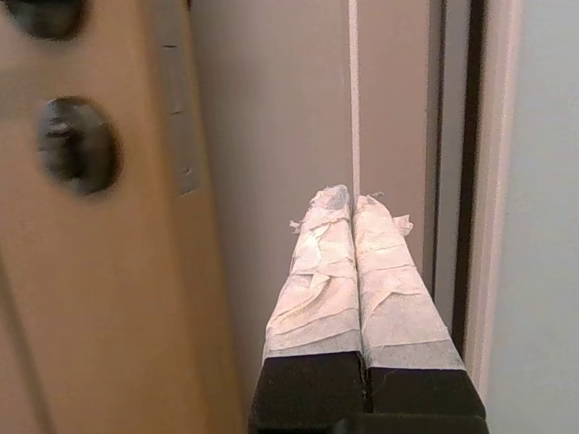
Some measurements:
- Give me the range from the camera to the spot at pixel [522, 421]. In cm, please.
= 38.6
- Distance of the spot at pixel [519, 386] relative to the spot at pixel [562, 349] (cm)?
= 5.3
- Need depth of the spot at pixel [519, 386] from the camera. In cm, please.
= 37.8
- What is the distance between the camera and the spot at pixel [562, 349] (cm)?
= 35.1
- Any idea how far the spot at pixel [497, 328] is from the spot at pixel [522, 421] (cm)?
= 9.2
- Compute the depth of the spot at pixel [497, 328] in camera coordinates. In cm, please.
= 37.3
